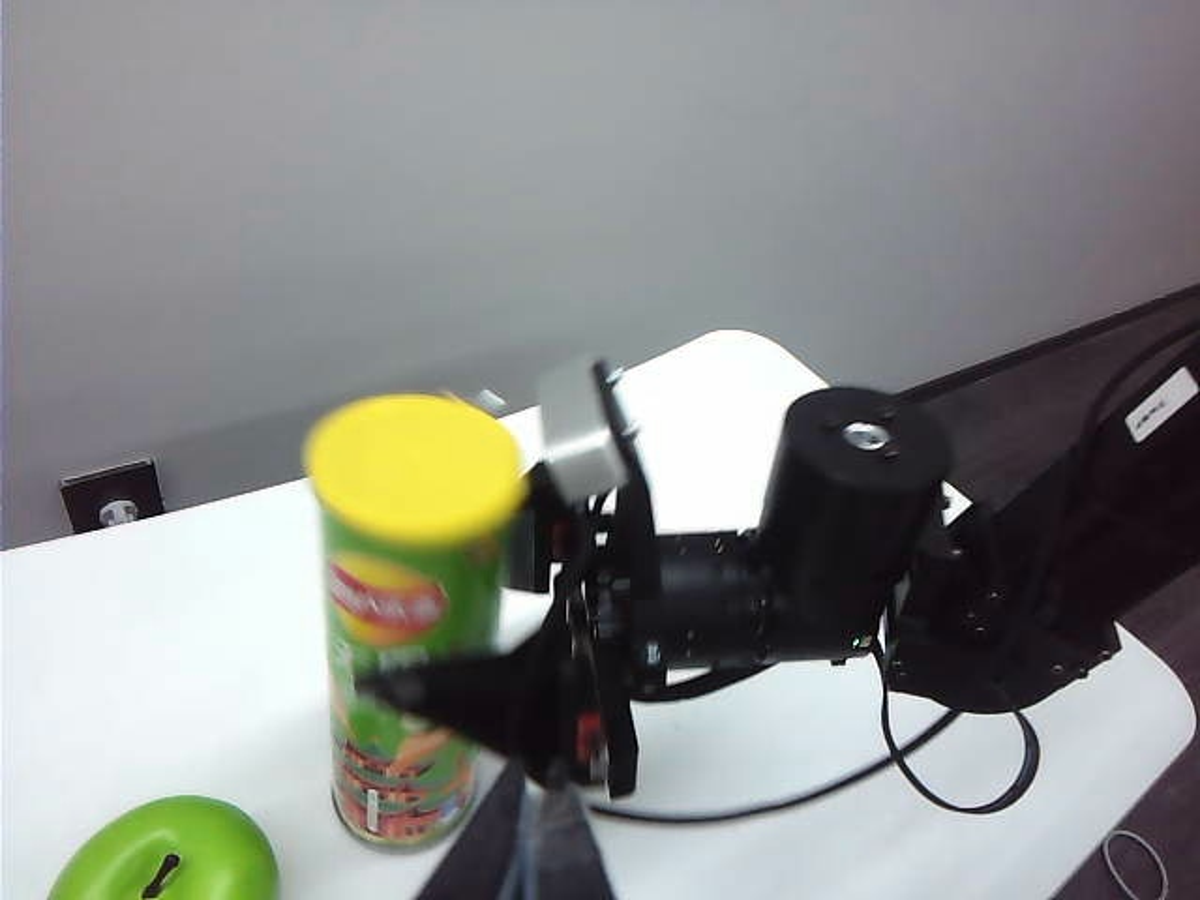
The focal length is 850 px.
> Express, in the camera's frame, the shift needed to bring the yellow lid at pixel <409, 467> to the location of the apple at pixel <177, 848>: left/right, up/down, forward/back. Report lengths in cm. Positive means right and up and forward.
-9.3, -14.2, 3.0
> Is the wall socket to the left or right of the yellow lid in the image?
left
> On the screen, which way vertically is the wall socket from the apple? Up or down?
up
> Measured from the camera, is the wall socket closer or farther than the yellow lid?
farther
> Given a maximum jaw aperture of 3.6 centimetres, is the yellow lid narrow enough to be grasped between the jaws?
No
